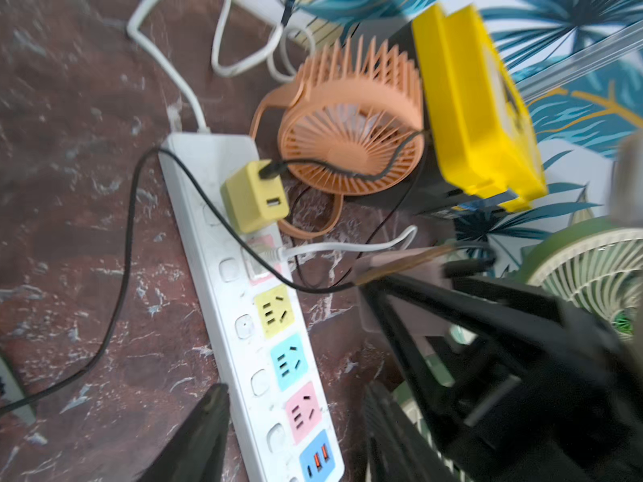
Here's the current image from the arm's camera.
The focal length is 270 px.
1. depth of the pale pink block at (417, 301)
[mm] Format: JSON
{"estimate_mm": 134}
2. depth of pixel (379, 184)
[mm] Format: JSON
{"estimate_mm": 279}
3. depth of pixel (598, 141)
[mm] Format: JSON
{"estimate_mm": 590}
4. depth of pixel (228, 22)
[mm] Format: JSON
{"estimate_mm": 283}
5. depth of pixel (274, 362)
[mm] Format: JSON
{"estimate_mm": 218}
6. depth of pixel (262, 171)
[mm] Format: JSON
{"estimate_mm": 181}
